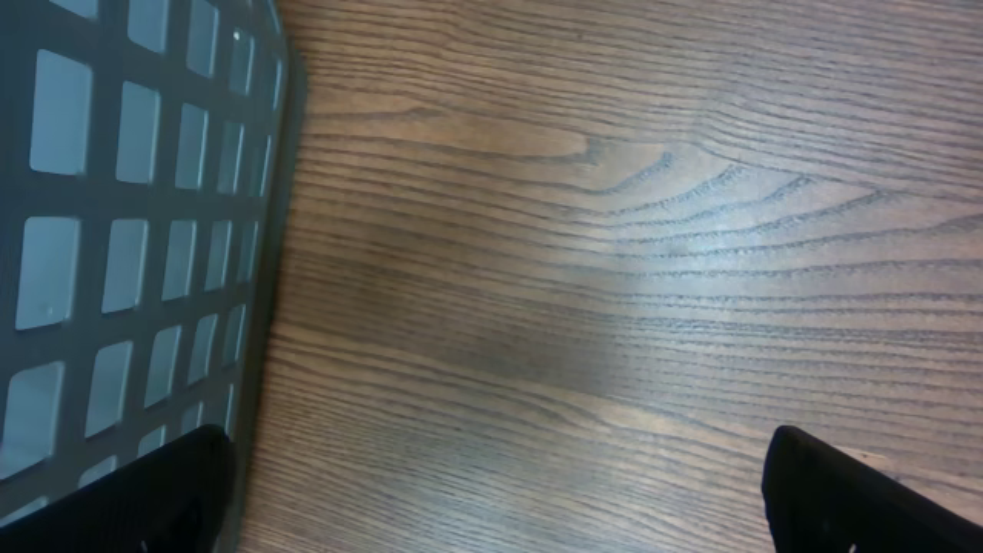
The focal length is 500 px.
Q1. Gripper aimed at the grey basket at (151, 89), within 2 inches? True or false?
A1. false

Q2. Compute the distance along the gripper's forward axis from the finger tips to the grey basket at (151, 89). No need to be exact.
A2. around 3 inches

